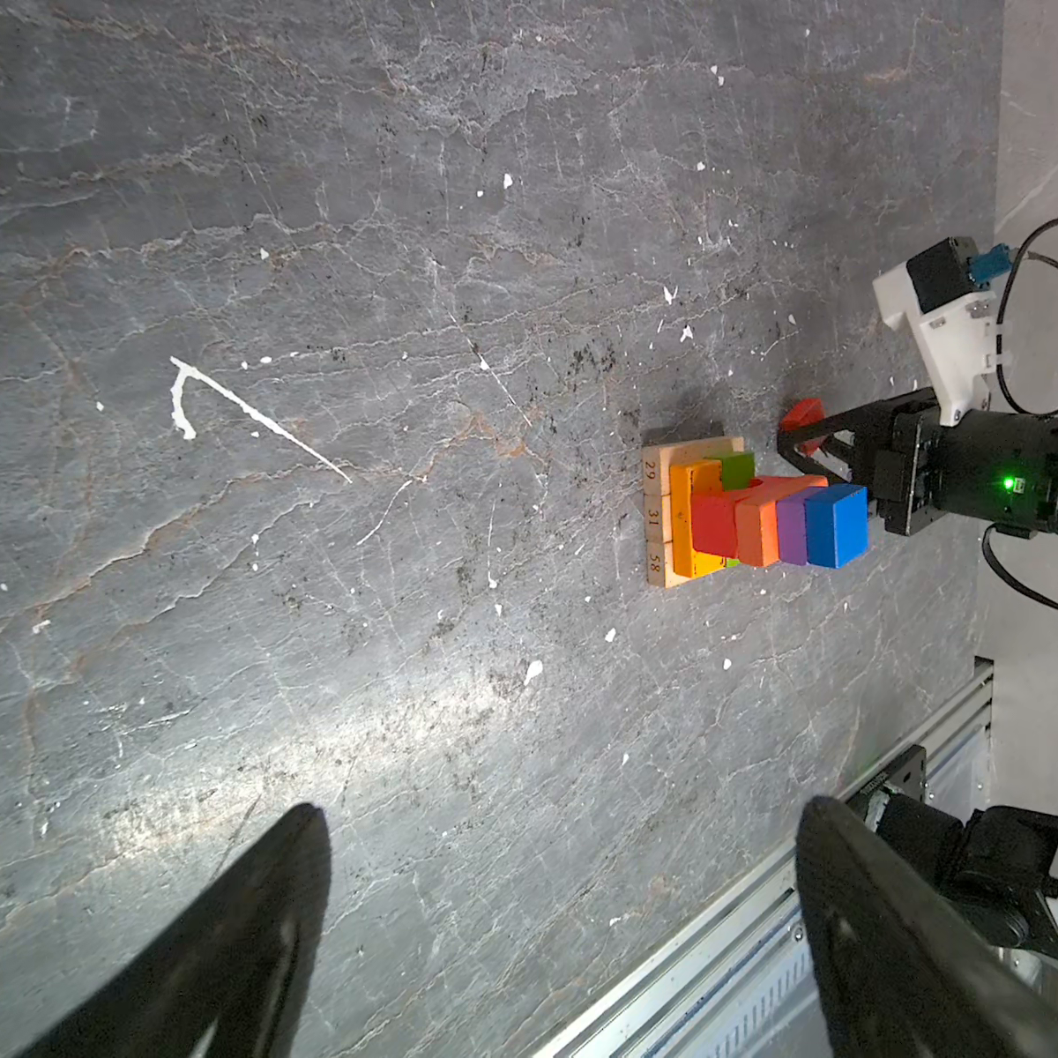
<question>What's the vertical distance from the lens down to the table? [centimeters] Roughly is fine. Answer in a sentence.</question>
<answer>The camera is 24 cm above the table.</answer>
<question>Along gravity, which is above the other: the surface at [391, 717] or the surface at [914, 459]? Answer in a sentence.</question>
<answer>Of the surface at [391, 717] and the surface at [914, 459], the surface at [914, 459] is higher.</answer>
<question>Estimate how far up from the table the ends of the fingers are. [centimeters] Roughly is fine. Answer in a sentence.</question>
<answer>The tool tip's height over the table is 17 cm.</answer>
